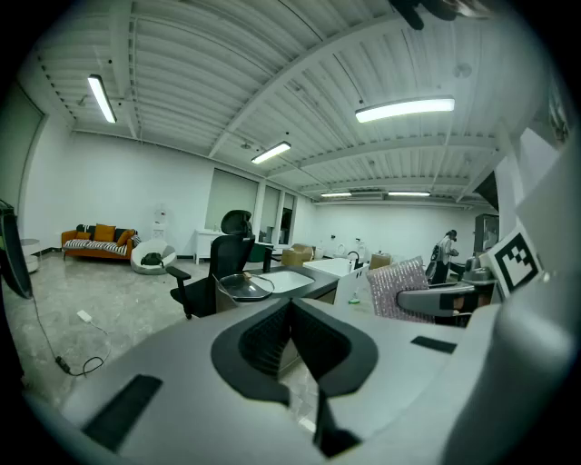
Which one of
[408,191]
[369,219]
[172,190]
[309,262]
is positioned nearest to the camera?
[309,262]

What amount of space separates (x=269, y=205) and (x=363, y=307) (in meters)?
4.26

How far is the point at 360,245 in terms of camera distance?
481.1 cm

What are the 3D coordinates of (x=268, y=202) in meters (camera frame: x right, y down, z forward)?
(-0.801, -1.067, 4.945)

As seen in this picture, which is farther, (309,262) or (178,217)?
(178,217)

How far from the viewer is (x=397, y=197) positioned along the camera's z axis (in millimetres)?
3991

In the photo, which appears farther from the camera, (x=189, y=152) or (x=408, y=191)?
(x=408, y=191)

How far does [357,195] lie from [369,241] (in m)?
1.75

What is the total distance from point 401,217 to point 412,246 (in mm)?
1048

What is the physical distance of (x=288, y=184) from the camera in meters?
5.10

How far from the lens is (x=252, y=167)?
398.2 centimetres

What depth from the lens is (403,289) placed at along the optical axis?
0.15m

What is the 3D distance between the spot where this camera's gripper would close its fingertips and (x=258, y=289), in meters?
0.66

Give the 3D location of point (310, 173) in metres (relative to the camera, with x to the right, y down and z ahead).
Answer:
(0.610, -1.771, 3.967)

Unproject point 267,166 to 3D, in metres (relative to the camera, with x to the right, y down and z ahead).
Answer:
(-0.697, -1.985, 3.962)

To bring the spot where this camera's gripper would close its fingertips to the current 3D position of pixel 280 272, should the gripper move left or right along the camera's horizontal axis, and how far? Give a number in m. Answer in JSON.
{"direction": "left", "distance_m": 0.088}

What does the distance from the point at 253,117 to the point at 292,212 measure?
12.806ft

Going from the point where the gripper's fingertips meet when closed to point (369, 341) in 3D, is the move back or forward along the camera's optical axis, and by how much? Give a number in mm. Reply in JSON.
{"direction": "back", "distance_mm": 65}

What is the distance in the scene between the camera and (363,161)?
2789mm

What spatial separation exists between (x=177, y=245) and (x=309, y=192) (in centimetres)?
466.7

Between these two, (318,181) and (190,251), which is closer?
(190,251)

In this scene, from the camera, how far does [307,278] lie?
1.02 metres

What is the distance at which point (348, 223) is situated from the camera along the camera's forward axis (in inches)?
205.46

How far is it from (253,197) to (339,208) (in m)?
3.44

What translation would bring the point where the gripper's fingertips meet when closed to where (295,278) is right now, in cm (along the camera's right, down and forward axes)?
(3.3, 30.4, 88.7)

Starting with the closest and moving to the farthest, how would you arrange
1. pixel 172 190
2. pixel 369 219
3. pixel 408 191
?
pixel 172 190
pixel 408 191
pixel 369 219

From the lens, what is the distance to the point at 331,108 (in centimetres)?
153.7
